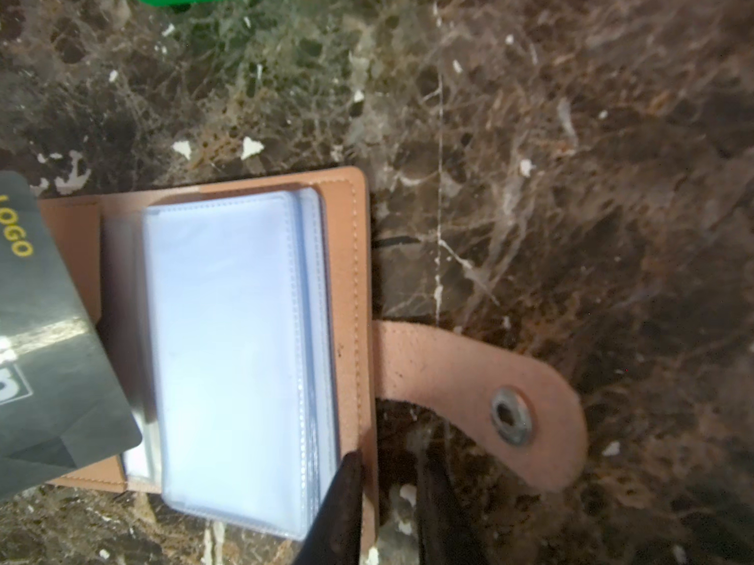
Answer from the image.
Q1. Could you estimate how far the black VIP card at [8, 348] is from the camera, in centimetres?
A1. 9.4 cm.

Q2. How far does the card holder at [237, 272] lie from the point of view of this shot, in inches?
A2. 3.9 in.

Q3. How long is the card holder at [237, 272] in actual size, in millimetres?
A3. 93 mm.

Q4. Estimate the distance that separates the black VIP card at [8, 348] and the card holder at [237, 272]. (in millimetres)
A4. 66 mm.

